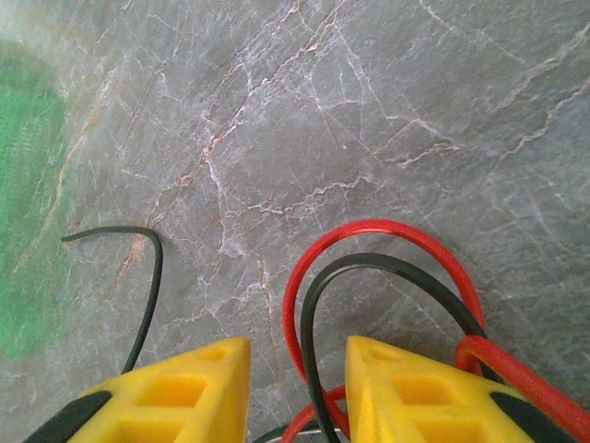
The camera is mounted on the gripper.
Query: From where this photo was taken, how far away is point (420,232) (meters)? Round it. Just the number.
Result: 0.09
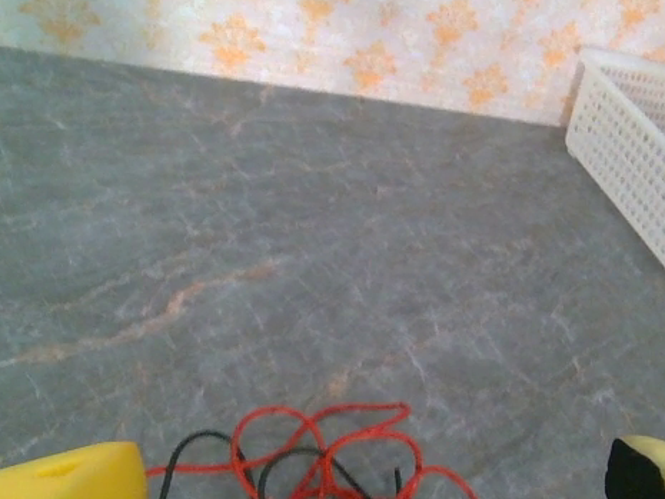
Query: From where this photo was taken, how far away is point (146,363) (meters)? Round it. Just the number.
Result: 0.32
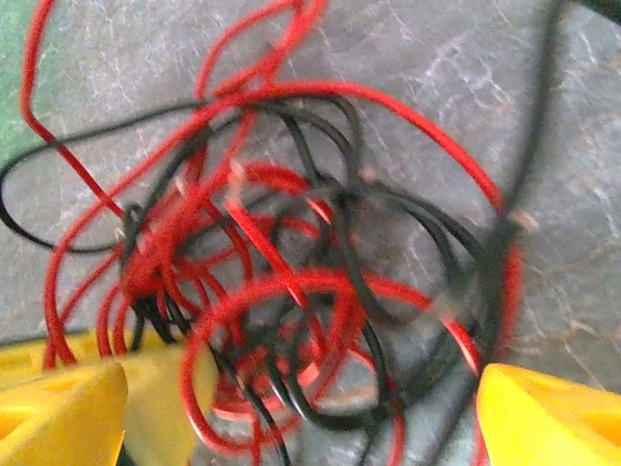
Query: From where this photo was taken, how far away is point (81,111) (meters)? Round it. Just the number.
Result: 0.21
